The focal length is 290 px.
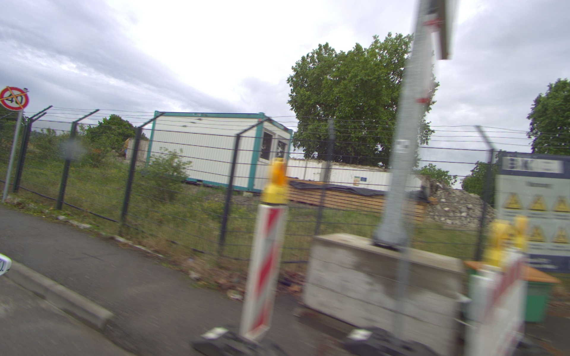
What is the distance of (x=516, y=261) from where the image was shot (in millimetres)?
2699

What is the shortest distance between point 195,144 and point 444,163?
9.96 m

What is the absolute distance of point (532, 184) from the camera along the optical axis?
4.44 metres

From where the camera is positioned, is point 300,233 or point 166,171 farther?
point 166,171

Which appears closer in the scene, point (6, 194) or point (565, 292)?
point (565, 292)

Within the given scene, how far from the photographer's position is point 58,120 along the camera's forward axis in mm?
8180

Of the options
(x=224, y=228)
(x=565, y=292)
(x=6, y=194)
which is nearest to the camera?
(x=565, y=292)

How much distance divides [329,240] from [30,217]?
6.70 m

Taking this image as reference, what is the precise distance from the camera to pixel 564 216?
14.6 feet

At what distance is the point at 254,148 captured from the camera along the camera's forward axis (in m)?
10.7

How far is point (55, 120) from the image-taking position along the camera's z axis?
8.14 metres

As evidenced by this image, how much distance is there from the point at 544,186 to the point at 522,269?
2387 millimetres

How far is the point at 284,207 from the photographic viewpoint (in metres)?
2.38

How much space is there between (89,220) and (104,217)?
3.46 ft

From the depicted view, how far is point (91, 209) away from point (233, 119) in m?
5.75

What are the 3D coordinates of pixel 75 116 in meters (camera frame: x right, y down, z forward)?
(-5.24, -1.66, 7.29)

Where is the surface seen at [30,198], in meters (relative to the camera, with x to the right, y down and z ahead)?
(-6.66, 0.31, 7.62)

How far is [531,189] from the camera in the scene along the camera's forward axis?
4.45 metres

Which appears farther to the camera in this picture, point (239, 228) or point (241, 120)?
point (241, 120)

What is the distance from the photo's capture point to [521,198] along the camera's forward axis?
175 inches

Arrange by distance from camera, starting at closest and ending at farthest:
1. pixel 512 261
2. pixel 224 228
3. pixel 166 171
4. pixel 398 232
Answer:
1. pixel 512 261
2. pixel 398 232
3. pixel 224 228
4. pixel 166 171

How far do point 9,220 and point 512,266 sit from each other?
8.33 m

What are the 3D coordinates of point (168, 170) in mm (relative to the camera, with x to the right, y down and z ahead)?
(-3274, -422, 8169)
